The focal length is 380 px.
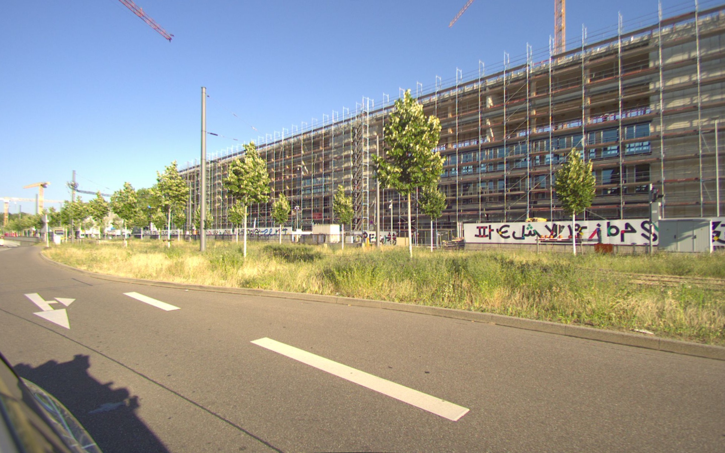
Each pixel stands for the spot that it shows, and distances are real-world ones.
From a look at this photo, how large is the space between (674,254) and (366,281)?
2007 cm

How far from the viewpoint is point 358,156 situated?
191ft

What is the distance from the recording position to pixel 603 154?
3647 cm

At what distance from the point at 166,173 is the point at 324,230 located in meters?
35.2

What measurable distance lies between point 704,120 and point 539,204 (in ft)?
49.6

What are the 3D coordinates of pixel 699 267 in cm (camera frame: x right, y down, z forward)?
(1226, 148, 1350)

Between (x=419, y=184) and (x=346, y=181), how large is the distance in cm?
5414

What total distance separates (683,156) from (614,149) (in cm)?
668

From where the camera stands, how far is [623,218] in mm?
36235

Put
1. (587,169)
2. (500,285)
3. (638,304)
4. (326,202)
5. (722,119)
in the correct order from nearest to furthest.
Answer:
(638,304), (500,285), (587,169), (722,119), (326,202)

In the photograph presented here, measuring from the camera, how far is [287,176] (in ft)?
253

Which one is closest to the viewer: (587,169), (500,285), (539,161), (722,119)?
(500,285)

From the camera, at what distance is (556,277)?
25.2 feet

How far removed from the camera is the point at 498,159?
43.9 m

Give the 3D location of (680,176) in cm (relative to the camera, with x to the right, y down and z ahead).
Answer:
(2911, -425, 3387)

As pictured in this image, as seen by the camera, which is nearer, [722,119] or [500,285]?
[500,285]

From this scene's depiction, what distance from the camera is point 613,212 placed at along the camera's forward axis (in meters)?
37.2

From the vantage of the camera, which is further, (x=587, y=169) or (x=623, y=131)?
(x=623, y=131)

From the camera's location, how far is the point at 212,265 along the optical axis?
507 inches

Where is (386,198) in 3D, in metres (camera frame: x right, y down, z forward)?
(4.58, -4.01, 58.07)

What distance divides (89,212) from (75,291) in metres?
45.7

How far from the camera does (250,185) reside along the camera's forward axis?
17410 millimetres
